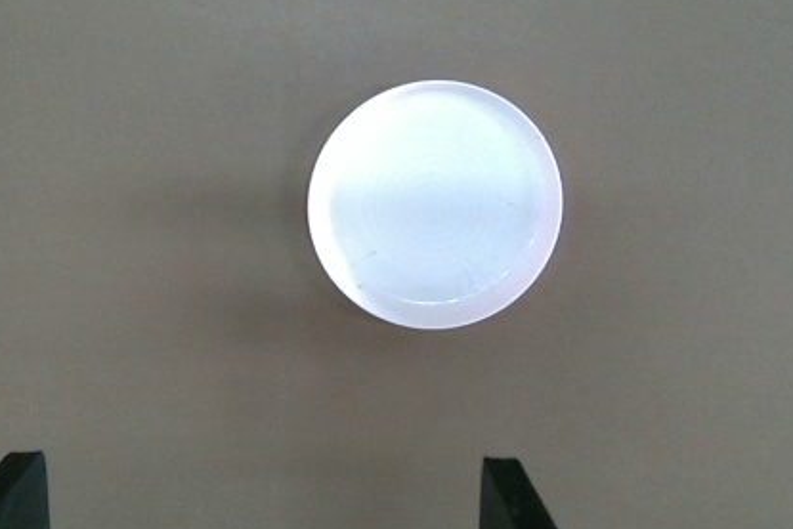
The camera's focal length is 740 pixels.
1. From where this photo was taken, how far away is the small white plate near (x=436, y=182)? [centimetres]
Looks like 55.3 cm.
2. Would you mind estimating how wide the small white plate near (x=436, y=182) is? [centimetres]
Approximately 18.6 cm.
